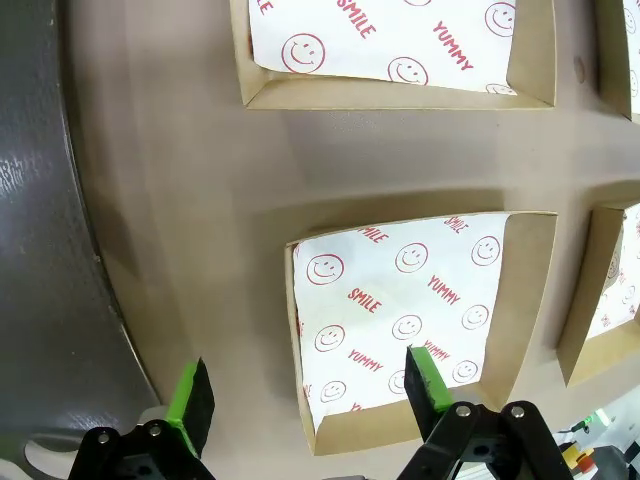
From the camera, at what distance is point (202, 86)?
13.9 centimetres

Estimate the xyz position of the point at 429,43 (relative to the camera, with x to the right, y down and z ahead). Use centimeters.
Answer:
(5.2, -9.2, 14.0)

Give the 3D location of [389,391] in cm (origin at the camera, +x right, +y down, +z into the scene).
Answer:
(5.0, 9.5, 22.4)

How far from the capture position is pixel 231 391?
0.206 meters

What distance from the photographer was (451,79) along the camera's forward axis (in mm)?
146

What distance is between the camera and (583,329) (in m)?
0.199

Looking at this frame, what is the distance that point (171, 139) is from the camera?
0.146 m

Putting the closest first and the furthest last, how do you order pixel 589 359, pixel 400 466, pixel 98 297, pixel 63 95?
pixel 63 95 → pixel 98 297 → pixel 589 359 → pixel 400 466

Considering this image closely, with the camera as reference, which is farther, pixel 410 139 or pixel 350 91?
pixel 410 139

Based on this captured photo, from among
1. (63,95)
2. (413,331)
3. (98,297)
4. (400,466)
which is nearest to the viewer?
(63,95)

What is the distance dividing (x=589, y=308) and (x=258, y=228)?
220mm

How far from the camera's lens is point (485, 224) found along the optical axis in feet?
0.600

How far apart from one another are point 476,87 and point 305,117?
0.081 metres

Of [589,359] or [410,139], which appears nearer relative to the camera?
[410,139]

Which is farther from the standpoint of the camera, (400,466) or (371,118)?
(400,466)

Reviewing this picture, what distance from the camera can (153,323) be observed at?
18.1 cm

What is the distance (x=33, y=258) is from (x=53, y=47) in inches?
4.23

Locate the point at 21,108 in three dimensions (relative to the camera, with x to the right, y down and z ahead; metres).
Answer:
(-0.138, -0.066, 0.122)

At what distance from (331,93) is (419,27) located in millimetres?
55

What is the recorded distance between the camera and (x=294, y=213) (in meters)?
0.168

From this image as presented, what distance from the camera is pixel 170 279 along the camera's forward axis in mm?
172

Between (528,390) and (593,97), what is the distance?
0.767ft

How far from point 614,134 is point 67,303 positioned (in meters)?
0.350
